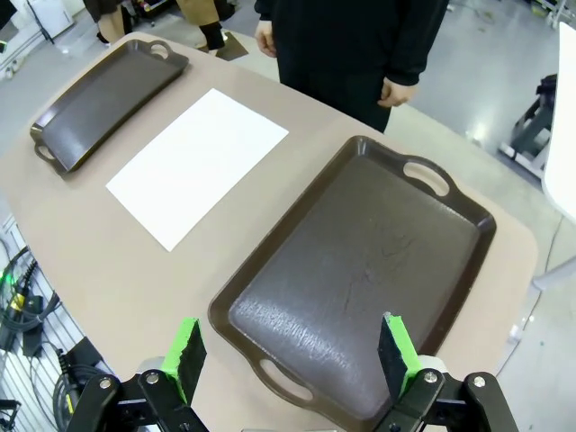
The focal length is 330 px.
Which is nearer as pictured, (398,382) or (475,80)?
(398,382)

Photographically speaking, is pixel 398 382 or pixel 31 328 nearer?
pixel 398 382

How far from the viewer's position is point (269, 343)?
392mm

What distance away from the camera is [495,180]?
1326 millimetres

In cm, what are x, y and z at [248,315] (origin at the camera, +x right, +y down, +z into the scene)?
(-4.1, 11.4, 40.9)

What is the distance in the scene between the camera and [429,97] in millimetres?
1587

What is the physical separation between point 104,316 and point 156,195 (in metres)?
0.202

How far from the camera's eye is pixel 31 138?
0.616m

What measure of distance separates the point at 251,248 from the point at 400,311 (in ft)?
0.706

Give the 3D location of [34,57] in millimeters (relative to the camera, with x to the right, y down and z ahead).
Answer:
(-2527, -1739, 2322)

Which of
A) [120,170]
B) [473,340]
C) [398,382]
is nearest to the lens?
[398,382]

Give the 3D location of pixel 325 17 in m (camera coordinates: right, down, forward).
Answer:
(0.084, -0.396, 0.531)

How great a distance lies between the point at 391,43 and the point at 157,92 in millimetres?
472

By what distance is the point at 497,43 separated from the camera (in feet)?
5.585

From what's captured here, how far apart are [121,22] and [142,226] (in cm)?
193.6

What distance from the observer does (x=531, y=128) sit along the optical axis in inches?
44.98

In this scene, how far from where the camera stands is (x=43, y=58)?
2.233 m

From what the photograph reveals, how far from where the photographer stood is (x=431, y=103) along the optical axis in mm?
1569

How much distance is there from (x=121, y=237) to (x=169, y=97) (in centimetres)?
29.5

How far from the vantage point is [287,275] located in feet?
1.395

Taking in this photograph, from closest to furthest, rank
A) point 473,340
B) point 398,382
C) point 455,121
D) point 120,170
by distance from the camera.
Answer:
point 398,382
point 473,340
point 120,170
point 455,121

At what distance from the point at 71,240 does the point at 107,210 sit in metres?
0.084

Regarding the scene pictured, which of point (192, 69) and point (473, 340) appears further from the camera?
point (192, 69)
